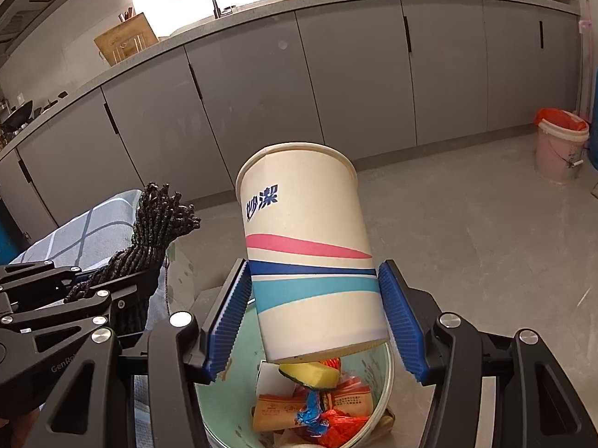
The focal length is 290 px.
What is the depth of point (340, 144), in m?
1.168
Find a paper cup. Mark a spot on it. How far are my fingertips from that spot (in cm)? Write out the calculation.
Where the fingertips would meet: at (315, 273), depth: about 12.9 cm
Paper cup: at (307, 251), depth: about 10.1 cm
Forward = object depth - fingertip depth = 10.1 - 12.9 = -2.8 cm
Right of the fingertips: about -0.3 cm
Down from the fingertips: about -1.6 cm
Total distance = sqrt(forward^2 + right^2 + down^2) = sqrt((-2.8)^2 + (-0.3)^2 + (-1.6)^2) = 3.2 cm
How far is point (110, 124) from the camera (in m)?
0.979
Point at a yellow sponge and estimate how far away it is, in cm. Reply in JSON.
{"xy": [312, 374], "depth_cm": 28.9}
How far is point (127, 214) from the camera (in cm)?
41.1
